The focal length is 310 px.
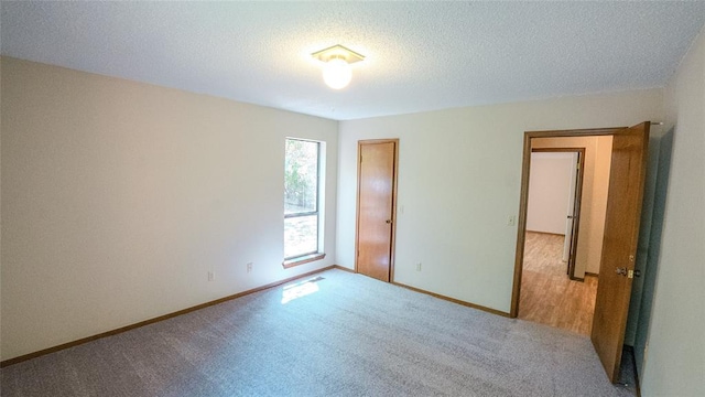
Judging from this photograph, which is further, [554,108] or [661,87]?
[554,108]

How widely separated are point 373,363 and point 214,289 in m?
2.09

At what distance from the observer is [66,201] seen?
2.55 m

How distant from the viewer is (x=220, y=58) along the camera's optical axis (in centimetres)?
221

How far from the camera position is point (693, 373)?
135 centimetres

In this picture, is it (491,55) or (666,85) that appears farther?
(666,85)

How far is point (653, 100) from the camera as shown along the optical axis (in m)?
2.65

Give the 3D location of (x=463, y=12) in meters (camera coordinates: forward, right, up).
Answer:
(1.50, 0.54, 0.90)

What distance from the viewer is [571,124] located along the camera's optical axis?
3031 mm

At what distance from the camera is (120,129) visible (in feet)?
9.12

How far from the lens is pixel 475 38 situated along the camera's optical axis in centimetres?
177

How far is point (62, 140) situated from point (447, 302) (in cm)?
415

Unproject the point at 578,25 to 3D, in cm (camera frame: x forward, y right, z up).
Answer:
(161, 117, 89)

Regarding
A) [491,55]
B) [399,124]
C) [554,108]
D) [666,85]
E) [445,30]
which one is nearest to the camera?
[445,30]

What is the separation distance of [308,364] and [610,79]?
10.9 feet

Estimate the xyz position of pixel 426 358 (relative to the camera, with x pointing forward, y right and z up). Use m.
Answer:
(2.61, 0.63, -1.35)

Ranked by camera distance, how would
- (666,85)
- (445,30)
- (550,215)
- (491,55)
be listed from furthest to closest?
(550,215), (666,85), (491,55), (445,30)

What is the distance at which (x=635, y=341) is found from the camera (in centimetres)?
271

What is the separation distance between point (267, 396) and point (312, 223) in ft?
9.53

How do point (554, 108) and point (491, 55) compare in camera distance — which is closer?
point (491, 55)

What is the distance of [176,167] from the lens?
10.4ft

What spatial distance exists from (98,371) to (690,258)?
3.84 m

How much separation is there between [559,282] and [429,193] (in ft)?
8.25
